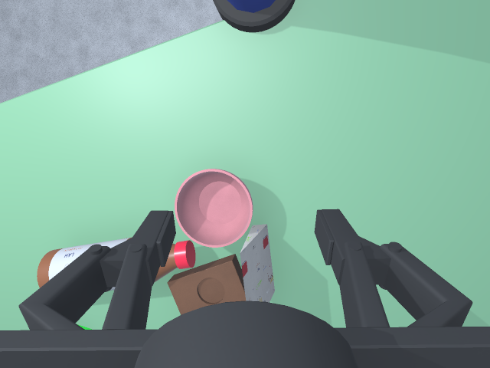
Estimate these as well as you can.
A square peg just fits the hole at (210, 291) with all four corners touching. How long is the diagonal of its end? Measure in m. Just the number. 0.032
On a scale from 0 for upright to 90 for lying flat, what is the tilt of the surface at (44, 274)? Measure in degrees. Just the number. 72
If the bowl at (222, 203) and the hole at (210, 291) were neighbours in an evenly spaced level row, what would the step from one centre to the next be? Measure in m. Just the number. 0.099
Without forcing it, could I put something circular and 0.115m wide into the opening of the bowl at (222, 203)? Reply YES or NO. NO
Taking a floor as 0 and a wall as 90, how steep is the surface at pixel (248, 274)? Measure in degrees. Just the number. 80
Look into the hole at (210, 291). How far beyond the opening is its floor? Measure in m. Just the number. 0.004
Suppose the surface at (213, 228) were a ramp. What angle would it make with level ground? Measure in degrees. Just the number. 50
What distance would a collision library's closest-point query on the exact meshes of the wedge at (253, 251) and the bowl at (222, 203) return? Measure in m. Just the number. 0.004
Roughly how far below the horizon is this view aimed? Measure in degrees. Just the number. 79
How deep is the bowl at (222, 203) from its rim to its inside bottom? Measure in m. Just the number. 0.033
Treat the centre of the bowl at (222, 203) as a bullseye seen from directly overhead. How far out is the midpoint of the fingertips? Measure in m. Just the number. 0.062
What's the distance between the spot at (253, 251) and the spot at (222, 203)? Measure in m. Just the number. 0.075
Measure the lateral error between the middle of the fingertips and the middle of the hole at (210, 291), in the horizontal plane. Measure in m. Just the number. 0.142
